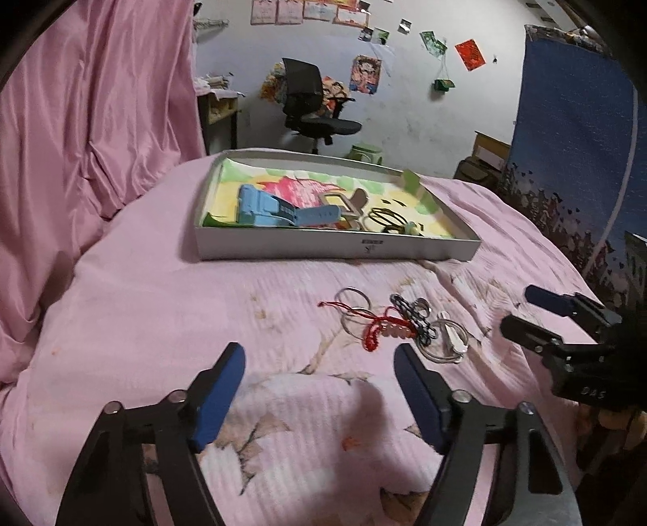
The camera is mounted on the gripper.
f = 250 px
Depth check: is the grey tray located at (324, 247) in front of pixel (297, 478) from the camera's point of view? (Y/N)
N
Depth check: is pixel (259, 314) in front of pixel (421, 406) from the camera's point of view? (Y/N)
N
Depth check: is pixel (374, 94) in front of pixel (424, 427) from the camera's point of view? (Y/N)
N
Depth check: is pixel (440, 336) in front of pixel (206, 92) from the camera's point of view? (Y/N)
Y
